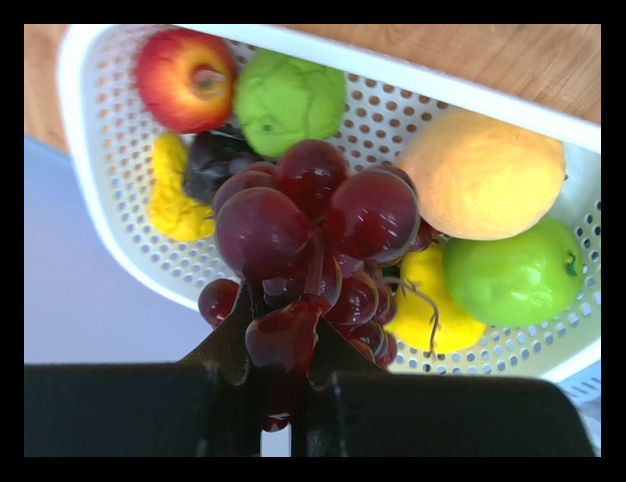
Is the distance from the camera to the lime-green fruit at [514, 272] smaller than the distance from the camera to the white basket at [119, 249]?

yes

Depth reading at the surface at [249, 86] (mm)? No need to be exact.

approx. 217 millimetres

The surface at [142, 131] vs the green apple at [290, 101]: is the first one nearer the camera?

no

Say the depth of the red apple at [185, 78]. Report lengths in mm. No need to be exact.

approx. 219 millimetres

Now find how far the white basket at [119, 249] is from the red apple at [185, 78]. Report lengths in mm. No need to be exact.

approx. 164 millimetres

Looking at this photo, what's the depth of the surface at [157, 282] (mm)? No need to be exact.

approx. 334 millimetres

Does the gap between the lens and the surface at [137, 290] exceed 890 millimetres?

no

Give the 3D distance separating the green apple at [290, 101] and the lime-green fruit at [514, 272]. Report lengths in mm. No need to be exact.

approx. 162 millimetres

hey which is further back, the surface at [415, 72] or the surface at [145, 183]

the surface at [145, 183]

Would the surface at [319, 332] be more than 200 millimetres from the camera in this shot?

no

